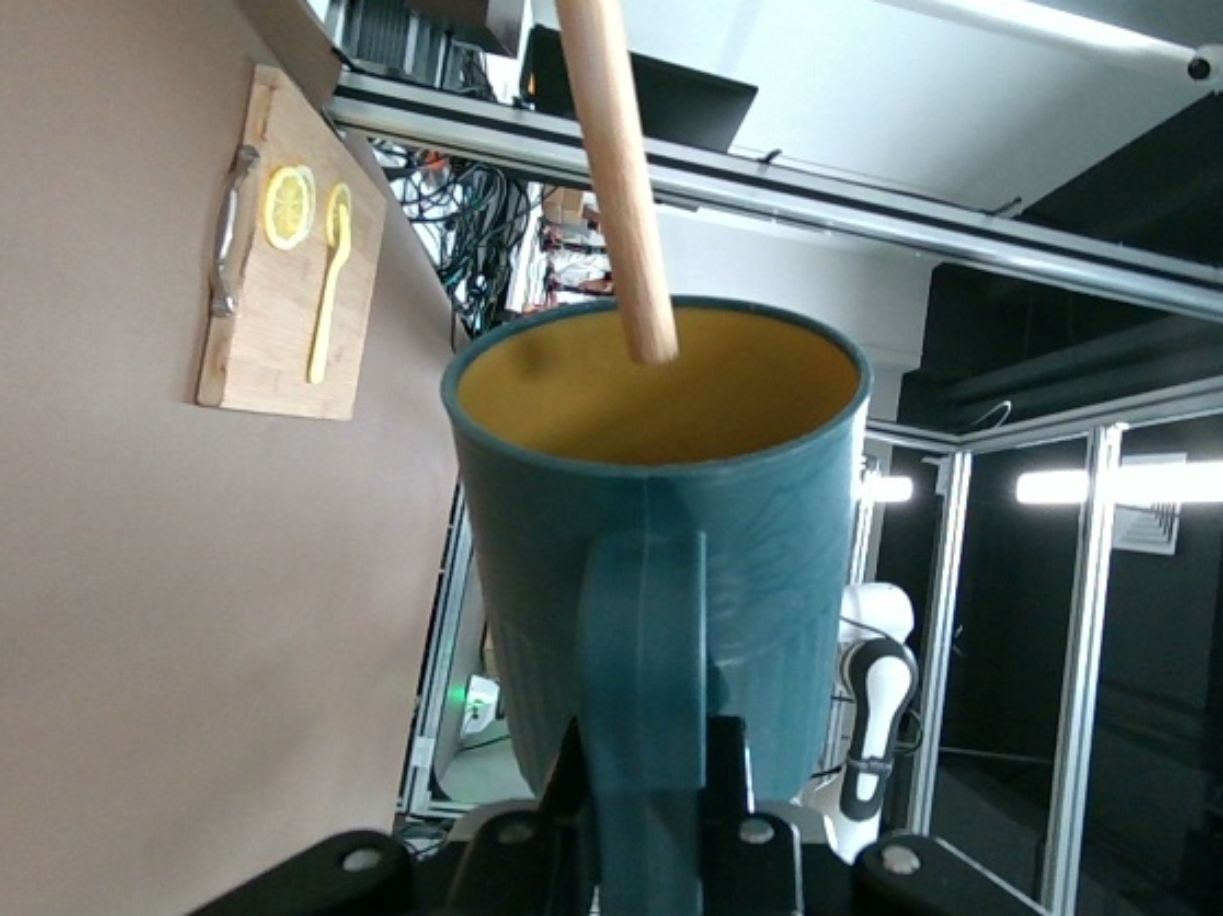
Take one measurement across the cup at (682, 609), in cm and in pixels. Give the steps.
Actual size ≈ 6.3 cm
Opposite edges: (495, 647), (843, 577)
Size in the image = √((843 - 495)² + (647 - 577)²) = 355 px
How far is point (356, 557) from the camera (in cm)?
110.0
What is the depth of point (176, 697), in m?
0.620
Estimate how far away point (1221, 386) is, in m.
1.251
